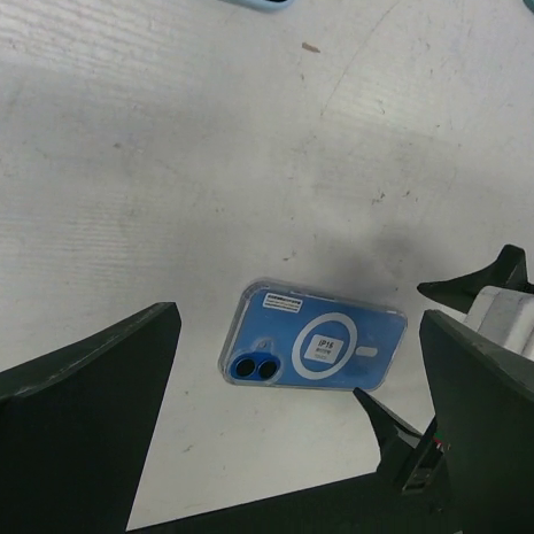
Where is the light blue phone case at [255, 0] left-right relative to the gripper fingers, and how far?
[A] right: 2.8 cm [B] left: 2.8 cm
[B]
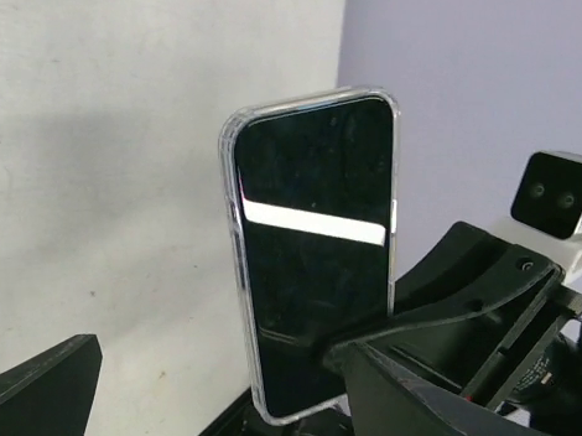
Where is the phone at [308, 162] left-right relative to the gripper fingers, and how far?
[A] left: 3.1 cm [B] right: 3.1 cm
[B]
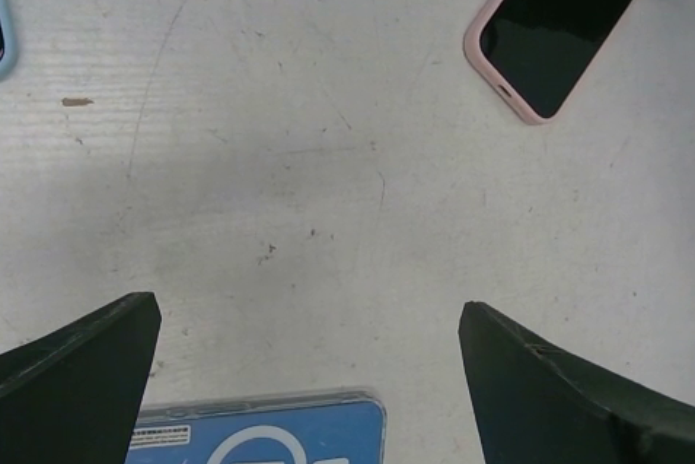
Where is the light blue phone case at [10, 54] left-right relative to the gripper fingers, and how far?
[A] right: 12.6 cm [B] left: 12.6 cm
[B]
